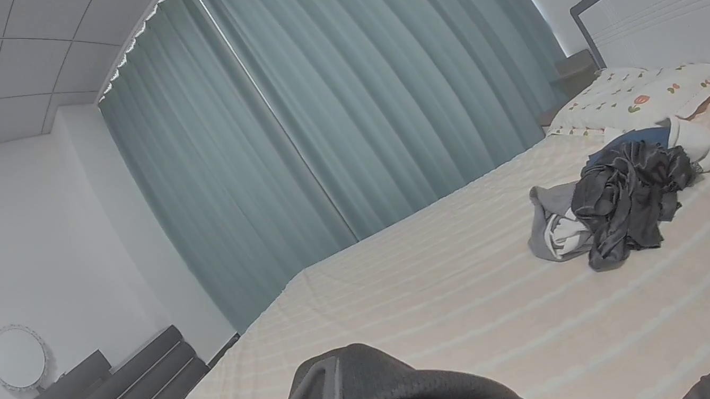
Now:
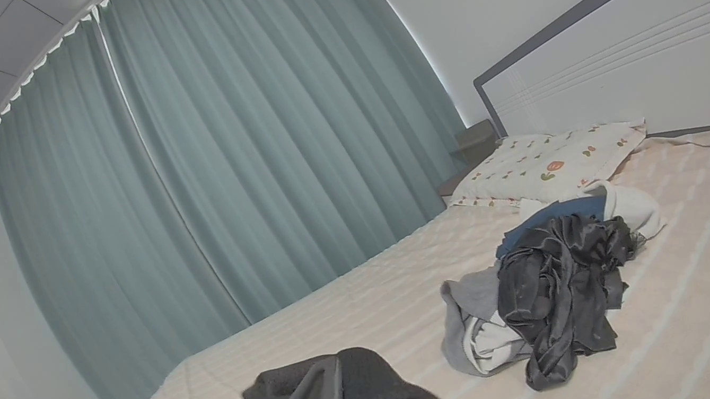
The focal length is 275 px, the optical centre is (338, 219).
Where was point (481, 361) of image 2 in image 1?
[556, 248]
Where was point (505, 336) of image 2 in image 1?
[575, 228]
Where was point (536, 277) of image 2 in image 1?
[603, 185]
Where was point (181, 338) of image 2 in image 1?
[296, 255]
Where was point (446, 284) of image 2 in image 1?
[534, 189]
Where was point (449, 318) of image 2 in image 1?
[535, 217]
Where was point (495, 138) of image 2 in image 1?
[594, 68]
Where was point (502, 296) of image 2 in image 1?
[575, 197]
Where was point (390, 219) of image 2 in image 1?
[489, 144]
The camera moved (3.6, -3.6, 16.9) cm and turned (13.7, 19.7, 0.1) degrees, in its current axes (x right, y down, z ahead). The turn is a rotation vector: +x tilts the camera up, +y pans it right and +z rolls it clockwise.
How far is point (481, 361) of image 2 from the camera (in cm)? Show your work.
Same point in image 1: (556, 248)
Lens distortion: too large to triangulate
Depth: about 33.2 cm
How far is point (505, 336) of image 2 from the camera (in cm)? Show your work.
Same point in image 1: (575, 228)
Lens distortion: too large to triangulate
Depth: about 31.4 cm
